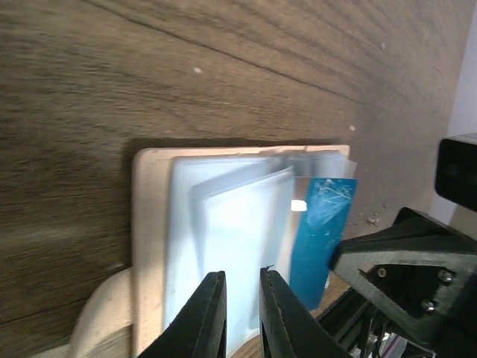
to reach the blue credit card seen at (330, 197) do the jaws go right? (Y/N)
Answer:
Y
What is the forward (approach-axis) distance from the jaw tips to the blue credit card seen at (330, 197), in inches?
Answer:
2.6
